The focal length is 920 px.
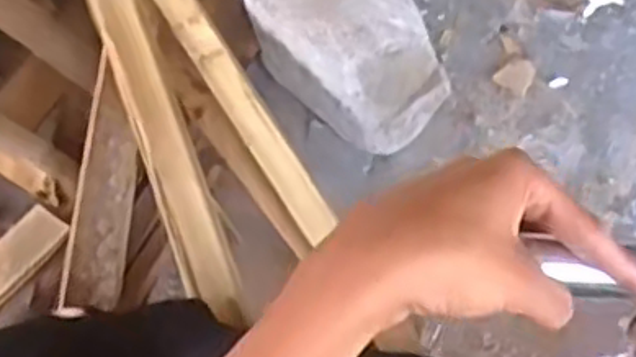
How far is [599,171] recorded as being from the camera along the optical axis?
0.673 metres

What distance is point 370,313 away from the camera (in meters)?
0.376

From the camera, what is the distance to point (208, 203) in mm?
607

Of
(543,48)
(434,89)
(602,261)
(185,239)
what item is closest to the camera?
(602,261)

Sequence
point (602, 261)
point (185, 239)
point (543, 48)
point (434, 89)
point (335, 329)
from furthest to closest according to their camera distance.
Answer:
point (543, 48)
point (434, 89)
point (185, 239)
point (602, 261)
point (335, 329)

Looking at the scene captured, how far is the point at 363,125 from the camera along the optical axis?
25.09 inches

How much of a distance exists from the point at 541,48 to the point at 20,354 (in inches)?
18.67

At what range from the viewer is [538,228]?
0.439 meters

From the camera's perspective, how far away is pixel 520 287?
1.338 ft

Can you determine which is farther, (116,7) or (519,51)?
(519,51)

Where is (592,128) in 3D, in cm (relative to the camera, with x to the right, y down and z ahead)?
(21.0, -3.8, 69.1)

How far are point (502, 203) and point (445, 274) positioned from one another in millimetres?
47

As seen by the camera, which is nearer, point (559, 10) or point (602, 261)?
point (602, 261)

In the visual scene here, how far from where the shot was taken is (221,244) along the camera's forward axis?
1.983 ft

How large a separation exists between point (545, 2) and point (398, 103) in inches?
7.63

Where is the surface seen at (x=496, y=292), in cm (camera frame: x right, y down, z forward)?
(7.8, 5.0, 40.0)

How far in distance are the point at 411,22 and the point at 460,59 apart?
12.6cm

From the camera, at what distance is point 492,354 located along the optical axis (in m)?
0.603

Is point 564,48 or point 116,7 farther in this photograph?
point 564,48

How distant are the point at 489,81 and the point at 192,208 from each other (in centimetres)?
26.4

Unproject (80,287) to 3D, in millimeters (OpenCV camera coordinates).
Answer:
(-145, 66, 582)

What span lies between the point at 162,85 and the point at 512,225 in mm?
289

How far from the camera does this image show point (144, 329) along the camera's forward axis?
440 mm
